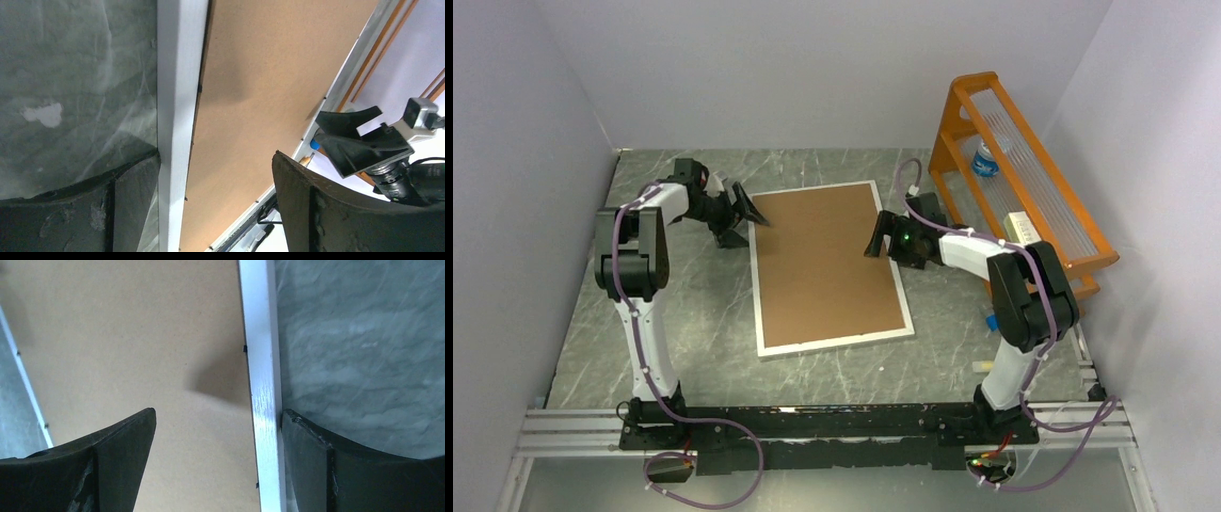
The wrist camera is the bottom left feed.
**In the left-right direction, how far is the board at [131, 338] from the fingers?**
left: 7.6 cm

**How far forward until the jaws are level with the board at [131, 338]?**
7.3 cm

